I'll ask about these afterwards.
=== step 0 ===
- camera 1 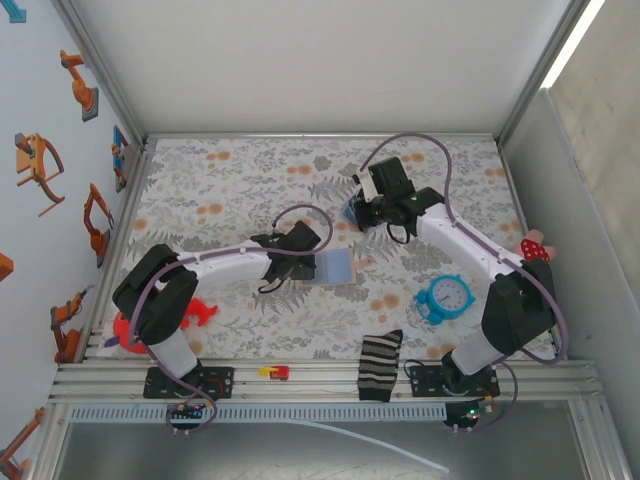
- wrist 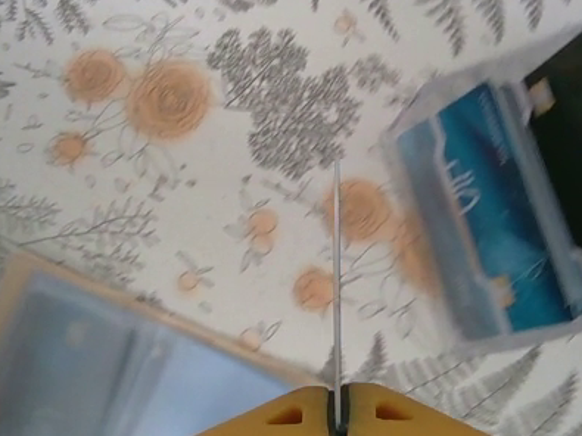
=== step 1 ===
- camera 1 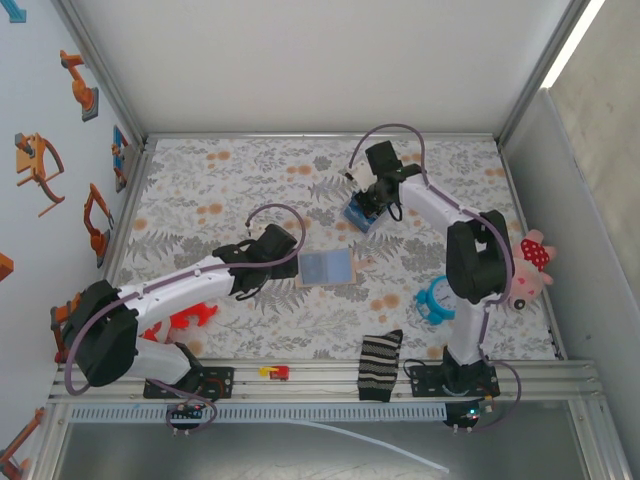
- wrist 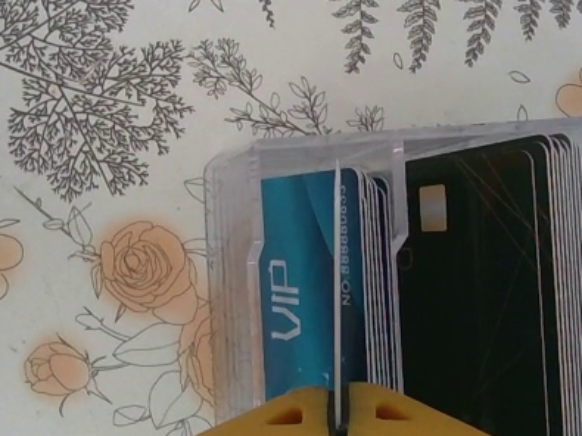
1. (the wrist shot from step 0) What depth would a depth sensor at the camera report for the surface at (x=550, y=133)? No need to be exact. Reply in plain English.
About 8 inches from the camera.
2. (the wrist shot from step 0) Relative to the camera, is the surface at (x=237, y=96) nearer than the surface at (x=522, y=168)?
no
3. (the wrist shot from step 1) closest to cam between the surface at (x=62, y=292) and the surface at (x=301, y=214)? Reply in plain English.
It's the surface at (x=301, y=214).
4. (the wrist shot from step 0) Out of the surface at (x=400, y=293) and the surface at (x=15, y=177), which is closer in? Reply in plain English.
The surface at (x=400, y=293), I think.
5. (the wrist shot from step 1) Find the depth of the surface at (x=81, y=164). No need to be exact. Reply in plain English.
7 inches from the camera.
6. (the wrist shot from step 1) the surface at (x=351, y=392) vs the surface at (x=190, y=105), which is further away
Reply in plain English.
The surface at (x=190, y=105) is further away.
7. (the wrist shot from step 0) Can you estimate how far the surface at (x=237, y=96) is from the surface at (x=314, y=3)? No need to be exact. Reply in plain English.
Approximately 2 inches.
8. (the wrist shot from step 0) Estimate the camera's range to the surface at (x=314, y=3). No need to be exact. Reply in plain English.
That's 11 inches.
